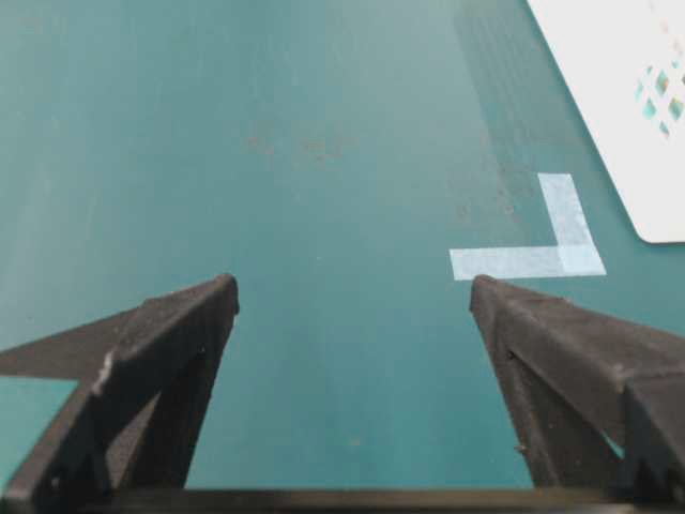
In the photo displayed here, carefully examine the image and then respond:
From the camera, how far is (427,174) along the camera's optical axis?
13.98 inches

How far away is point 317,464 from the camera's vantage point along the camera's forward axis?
25.8cm

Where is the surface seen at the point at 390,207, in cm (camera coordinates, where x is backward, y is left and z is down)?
(-33.9, -2.5, -2.9)

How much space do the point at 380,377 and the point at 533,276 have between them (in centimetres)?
9.2

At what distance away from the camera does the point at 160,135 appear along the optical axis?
35.3 cm

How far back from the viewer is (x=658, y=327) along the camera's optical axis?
31.1cm

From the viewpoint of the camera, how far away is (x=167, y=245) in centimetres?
31.1

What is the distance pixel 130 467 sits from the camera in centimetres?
11.8

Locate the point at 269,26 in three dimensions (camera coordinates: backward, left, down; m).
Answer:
(-0.417, 0.042, -0.144)

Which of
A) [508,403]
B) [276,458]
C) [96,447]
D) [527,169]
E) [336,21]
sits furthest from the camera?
[336,21]

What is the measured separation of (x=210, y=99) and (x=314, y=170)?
7.4cm

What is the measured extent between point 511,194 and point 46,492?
30.5cm

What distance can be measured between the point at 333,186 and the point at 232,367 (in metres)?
0.110

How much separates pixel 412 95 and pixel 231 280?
0.879 feet

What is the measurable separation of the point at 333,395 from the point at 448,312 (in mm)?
66

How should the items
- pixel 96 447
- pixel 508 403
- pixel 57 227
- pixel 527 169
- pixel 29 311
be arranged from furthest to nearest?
pixel 527 169 → pixel 57 227 → pixel 29 311 → pixel 508 403 → pixel 96 447

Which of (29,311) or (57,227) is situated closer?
(29,311)

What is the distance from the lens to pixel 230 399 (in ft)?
0.884

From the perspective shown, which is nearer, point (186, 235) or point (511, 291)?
point (511, 291)

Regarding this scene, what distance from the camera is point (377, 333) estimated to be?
29.5 centimetres

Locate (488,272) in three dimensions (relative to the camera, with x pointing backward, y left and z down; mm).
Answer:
(-320, -69, 3)

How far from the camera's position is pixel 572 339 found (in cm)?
10.5
